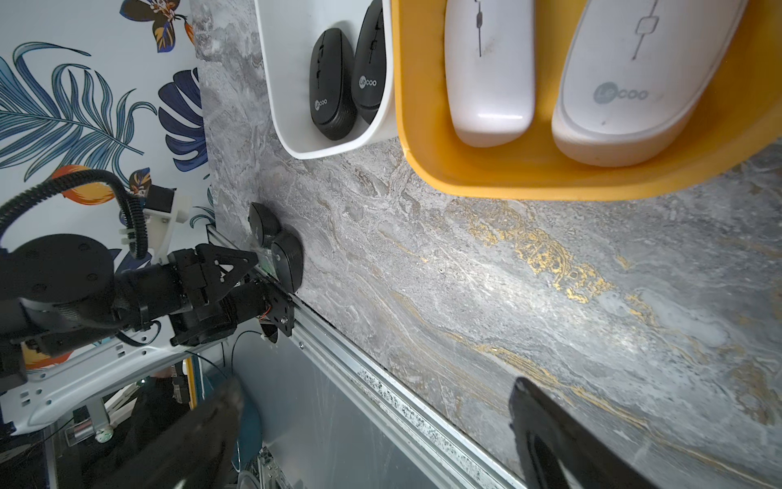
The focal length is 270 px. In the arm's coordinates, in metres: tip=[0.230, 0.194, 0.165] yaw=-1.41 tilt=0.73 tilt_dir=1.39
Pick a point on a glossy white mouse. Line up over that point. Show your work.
Glossy white mouse: at (490, 27)
Spot straight below the gripper: (514, 270)
Error right in the picture ≈ -0.020 m
Error up in the picture ≈ 0.149 m
Picture right, in the arm's axes = (cos(yaw), sin(yaw)) = (cos(-1.41), sin(-1.41)) = (0.160, -0.987)
Picture up, in the arm's axes = (-sin(yaw), cos(yaw)) = (0.987, 0.160)
Move = error right * picture right + error up * picture up = -0.020 * (0.160, -0.987) + 0.149 * (0.987, 0.160) = (0.144, 0.044) m
Target = tip + move = (0.230, 0.194) + (0.144, 0.044) = (0.374, 0.238) m
Length of the move = sqrt(0.144^2 + 0.044^2) = 0.151 m
Lined up already (within 0.02 m)? 0.151 >= 0.02, so no
